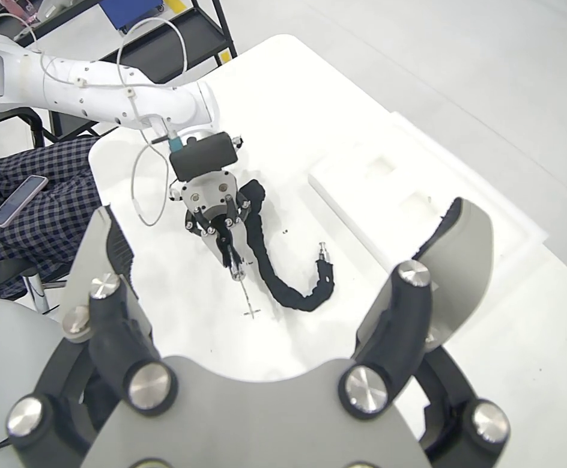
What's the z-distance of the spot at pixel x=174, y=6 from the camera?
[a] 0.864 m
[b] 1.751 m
b
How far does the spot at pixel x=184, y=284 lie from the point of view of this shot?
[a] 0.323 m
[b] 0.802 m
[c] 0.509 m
c
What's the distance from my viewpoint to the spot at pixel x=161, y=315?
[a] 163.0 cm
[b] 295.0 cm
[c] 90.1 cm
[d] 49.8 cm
d
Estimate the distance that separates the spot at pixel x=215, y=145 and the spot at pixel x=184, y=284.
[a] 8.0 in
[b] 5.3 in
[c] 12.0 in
c
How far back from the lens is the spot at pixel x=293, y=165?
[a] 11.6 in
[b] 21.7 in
b
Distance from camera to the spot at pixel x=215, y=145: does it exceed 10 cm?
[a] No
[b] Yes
b
